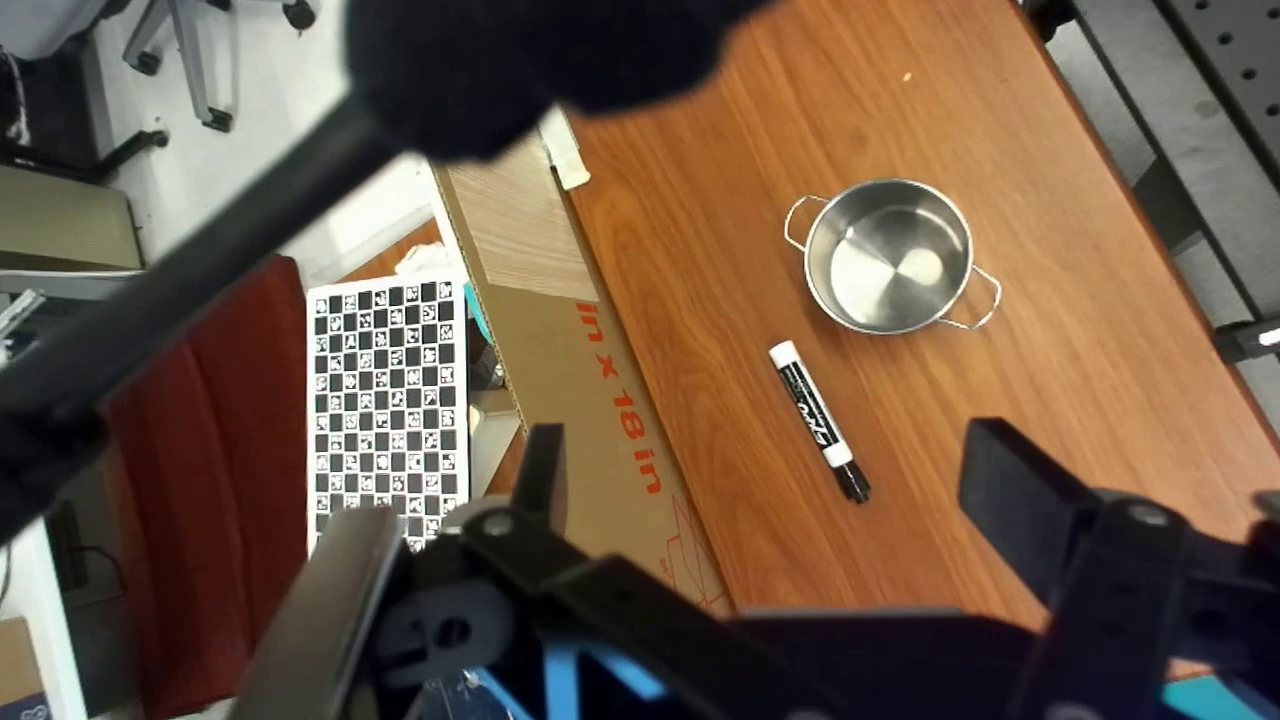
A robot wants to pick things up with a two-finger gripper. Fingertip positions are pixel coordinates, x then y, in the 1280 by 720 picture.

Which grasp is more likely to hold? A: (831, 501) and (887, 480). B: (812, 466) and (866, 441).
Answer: B

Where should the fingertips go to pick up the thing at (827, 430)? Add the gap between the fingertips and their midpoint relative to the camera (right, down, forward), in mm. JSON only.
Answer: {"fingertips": [[795, 435], [847, 409]], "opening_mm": 42, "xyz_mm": [132, 45, 527]}

